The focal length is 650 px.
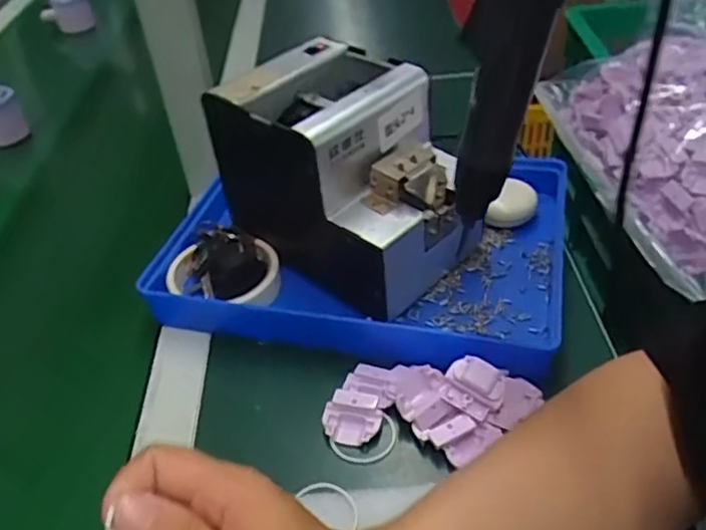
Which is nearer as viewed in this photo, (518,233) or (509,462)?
(509,462)

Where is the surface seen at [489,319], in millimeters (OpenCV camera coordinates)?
(103, 41, 485)

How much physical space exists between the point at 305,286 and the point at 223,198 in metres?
0.112

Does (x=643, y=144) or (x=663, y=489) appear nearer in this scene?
(x=663, y=489)

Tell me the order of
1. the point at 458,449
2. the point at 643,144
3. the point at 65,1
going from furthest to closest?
the point at 65,1
the point at 643,144
the point at 458,449

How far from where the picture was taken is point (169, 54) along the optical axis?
1.850 ft

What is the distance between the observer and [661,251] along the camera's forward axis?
0.494 meters

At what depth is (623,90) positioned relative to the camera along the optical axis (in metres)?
0.585

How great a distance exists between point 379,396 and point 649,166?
0.300 m

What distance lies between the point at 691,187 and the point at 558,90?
0.665 ft

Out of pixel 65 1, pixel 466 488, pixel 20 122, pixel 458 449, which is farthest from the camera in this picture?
pixel 65 1

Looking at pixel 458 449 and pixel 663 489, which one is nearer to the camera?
pixel 663 489

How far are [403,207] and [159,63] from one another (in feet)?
0.884

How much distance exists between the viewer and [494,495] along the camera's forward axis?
31.3cm

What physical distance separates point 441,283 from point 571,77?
0.916 ft

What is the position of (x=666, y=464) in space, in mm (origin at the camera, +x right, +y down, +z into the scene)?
(158, 100, 326)

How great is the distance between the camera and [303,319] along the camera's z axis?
0.465 m

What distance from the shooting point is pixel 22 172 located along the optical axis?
84.4 cm

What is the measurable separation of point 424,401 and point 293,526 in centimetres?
18.5

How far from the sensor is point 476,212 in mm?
401

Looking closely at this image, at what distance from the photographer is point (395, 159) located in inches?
18.64

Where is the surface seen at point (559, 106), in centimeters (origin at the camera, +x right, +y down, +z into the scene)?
(20.5, -15.7, 64.3)

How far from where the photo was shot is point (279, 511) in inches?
10.26
